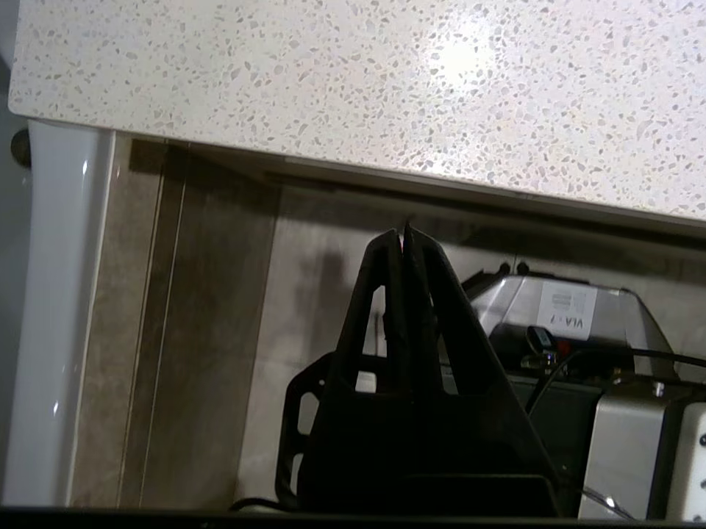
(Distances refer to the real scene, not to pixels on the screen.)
**Question:** What distance separates pixel x=69, y=466 from pixel x=198, y=491?
**Answer:** The distance is about 39.4 centimeters.

**Question:** Length of the straight line joining pixel x=98, y=85 and pixel x=647, y=507?
**Answer:** Estimated: 49.6 centimeters.

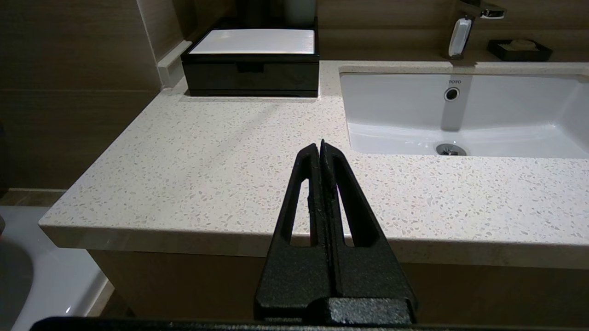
**Question:** What distance separates pixel x=377, y=171 from pixel x=459, y=185?
**Answer:** The distance is about 8.7 centimeters.

**Question:** Length of the straight line joining pixel x=532, y=156 and pixel x=504, y=259?
**Answer:** Estimated: 40.5 centimeters.

